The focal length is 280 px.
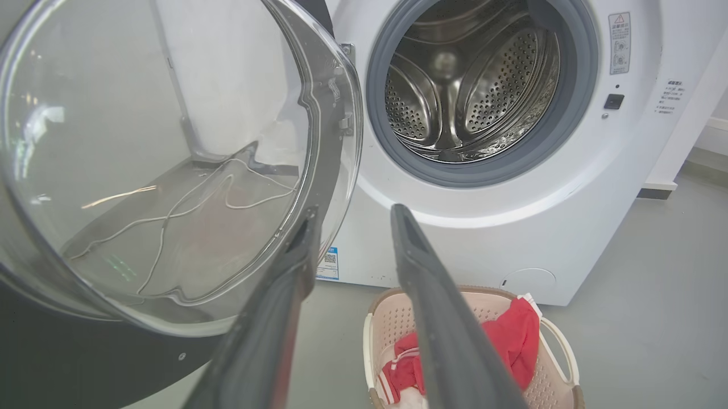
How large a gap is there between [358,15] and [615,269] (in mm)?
930

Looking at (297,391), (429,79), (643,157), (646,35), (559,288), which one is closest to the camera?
(646,35)

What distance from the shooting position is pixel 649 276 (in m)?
0.732

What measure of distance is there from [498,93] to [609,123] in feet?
1.270

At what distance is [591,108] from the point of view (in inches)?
16.44

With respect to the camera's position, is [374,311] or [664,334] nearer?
[374,311]

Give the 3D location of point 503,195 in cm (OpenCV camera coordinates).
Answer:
(26.2, 0.1, 51.6)

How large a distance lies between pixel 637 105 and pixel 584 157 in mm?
100

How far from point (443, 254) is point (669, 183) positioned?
1.127 m

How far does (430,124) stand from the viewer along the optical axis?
32.69 inches

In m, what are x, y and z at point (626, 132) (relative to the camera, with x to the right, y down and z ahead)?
(0.411, -0.098, 0.417)

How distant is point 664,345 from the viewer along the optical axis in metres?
0.566

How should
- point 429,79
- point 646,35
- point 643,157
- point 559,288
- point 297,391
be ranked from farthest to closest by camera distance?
point 429,79 > point 559,288 > point 297,391 > point 643,157 > point 646,35

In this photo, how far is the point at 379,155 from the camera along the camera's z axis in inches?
20.14

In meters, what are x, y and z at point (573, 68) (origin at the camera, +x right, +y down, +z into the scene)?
(0.311, -0.187, 0.399)

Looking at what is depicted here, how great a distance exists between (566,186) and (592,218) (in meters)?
0.083

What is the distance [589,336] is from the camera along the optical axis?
0.595 meters

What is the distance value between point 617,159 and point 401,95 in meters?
0.523

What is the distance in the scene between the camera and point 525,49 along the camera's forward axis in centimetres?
70.0

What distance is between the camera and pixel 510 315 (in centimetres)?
48.4

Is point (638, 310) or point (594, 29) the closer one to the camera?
point (594, 29)

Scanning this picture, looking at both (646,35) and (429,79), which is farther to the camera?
(429,79)

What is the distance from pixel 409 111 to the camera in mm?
816
